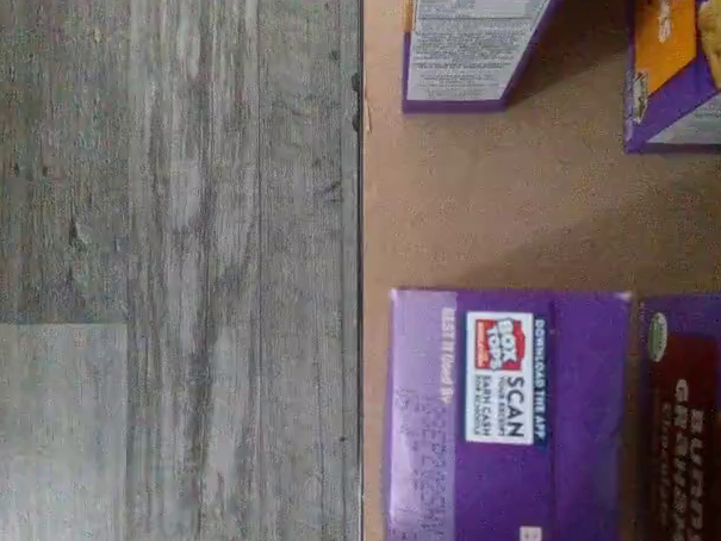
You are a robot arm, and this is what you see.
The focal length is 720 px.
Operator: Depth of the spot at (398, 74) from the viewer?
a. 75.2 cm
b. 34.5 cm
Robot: b
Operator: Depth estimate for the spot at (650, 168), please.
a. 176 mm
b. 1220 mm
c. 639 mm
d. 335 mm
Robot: d
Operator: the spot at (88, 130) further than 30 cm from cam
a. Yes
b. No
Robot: a
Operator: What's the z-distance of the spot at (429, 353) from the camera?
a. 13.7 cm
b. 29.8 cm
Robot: a
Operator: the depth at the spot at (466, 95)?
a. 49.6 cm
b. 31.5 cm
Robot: b
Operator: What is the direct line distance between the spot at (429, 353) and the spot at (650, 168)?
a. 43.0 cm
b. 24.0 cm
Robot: b
